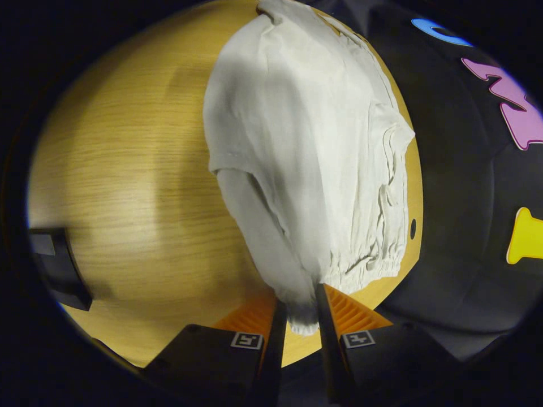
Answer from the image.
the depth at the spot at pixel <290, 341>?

12.7 centimeters

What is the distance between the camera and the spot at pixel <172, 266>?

9.0 centimeters

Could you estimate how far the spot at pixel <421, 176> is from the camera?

37.2 centimeters

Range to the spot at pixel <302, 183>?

12.8 centimeters

